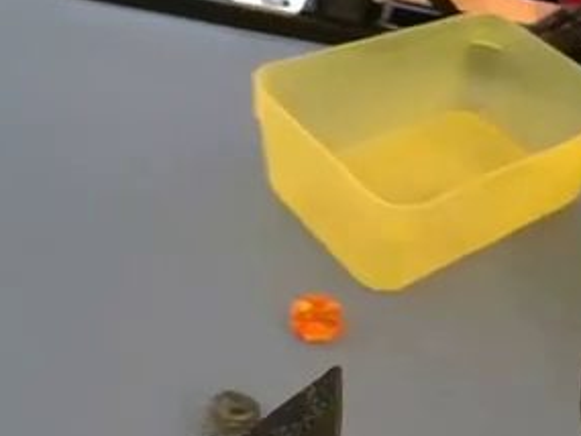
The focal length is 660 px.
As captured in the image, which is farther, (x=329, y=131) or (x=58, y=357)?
(x=329, y=131)

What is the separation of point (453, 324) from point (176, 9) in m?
0.331

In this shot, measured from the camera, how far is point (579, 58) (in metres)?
0.513

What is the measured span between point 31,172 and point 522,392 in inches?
11.02

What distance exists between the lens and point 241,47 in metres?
0.491

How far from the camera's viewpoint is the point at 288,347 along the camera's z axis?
301 millimetres

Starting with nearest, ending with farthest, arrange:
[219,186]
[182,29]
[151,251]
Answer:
[151,251] < [219,186] < [182,29]

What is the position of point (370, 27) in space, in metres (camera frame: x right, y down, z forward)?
(0.061, -0.143, 0.505)

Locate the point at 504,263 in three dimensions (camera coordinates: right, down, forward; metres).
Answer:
(0.117, 0.025, 0.348)

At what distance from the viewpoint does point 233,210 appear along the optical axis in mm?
366

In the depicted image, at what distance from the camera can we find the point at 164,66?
46.7cm

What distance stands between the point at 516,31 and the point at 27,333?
0.327m

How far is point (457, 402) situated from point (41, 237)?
21.6 centimetres

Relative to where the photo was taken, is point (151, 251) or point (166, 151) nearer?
point (151, 251)

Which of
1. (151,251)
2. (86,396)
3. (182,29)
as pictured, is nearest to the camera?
(86,396)

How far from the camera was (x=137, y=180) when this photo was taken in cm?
37.9

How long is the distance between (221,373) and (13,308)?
0.323ft

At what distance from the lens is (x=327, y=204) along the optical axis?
12.77 inches

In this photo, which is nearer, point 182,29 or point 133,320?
point 133,320

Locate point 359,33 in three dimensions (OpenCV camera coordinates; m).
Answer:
(0.054, -0.138, 0.503)

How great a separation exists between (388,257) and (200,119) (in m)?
0.174

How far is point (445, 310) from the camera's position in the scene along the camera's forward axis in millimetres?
321

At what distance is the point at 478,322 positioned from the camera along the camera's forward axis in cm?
31.7
